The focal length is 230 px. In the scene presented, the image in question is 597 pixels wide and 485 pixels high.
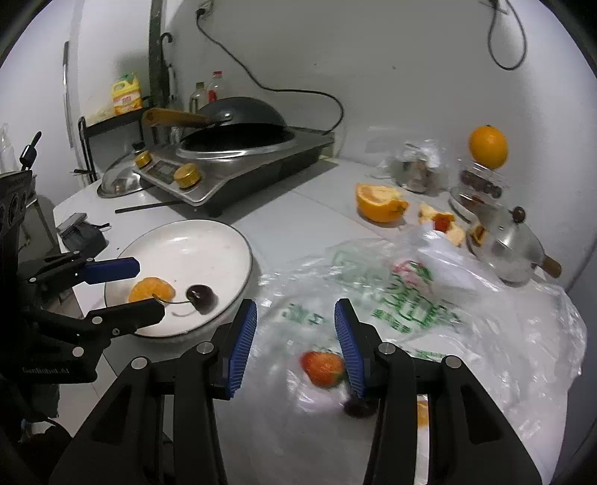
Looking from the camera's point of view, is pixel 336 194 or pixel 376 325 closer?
pixel 376 325

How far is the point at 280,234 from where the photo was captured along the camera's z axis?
1.108 feet

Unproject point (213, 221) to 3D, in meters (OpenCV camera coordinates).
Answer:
(-0.111, -0.030, 0.298)

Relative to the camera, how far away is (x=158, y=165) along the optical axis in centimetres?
39.1

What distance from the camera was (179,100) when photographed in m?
0.826

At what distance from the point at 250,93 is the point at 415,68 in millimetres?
536

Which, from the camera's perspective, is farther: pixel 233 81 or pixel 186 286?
pixel 233 81

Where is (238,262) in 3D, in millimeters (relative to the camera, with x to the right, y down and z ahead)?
(-67, 22, 263)

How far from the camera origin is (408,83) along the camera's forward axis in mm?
427

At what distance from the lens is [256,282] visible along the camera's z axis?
25.6 cm

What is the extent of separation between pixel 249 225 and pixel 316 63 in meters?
0.534

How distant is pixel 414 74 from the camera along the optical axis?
40.2cm

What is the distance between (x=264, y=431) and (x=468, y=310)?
0.230 meters

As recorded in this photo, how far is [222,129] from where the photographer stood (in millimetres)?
448

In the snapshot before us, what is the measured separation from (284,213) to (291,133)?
0.248m

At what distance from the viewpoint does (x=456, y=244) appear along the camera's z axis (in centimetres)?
30.3

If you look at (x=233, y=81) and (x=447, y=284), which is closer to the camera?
(x=447, y=284)

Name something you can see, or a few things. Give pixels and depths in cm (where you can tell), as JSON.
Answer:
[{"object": "strawberry", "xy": [323, 368], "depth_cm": 15.8}, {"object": "plastic bag", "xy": [485, 317], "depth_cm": 16.9}, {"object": "orange segment", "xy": [151, 289], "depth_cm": 21.2}, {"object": "whole orange", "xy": [488, 146]}]
